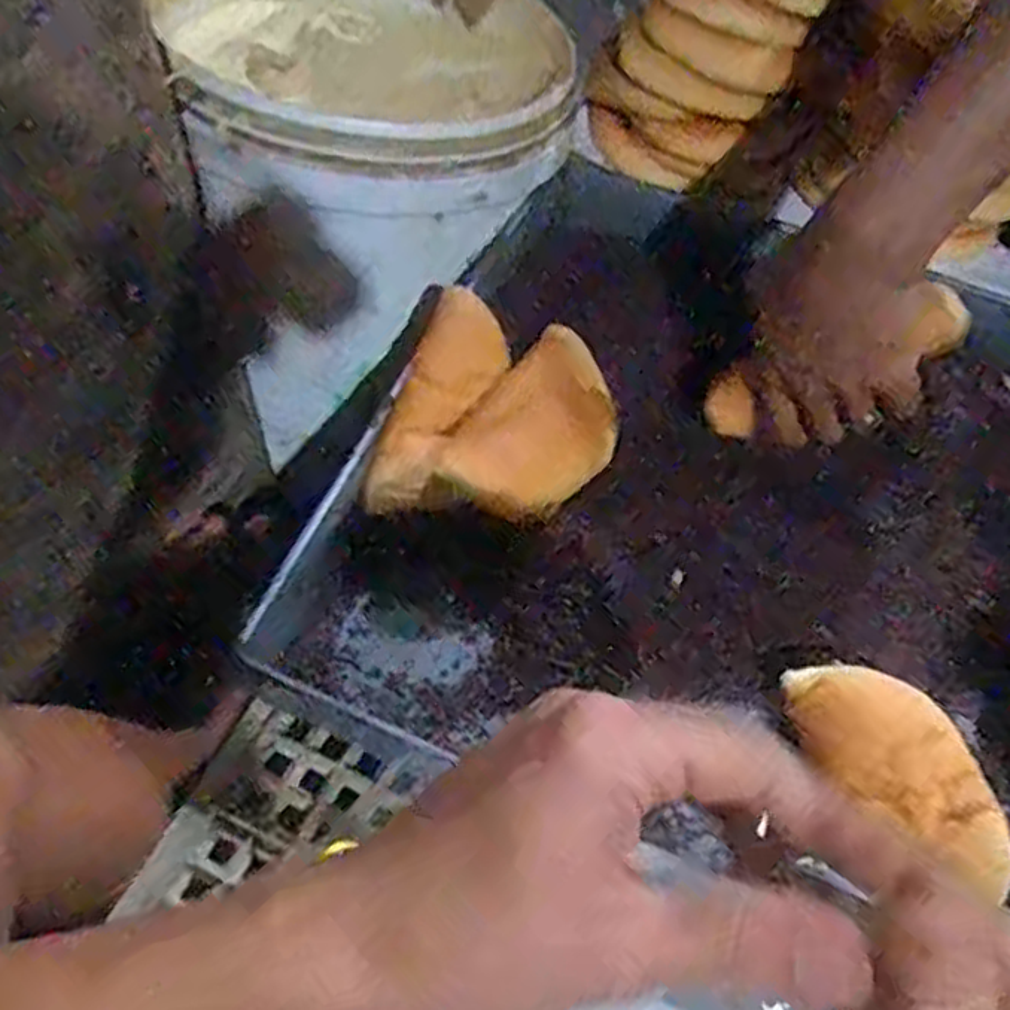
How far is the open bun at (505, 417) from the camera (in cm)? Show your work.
Opposite edges: (375, 441), (617, 441)
Physical size ≈ 14.5 cm
Size in pixels = 617 - 375 = 242 px
Focal length ≈ 980 px
Distance from the camera = focal length × physical size / size in pixels = 980 × 14.5 / 242 = 58.7 cm
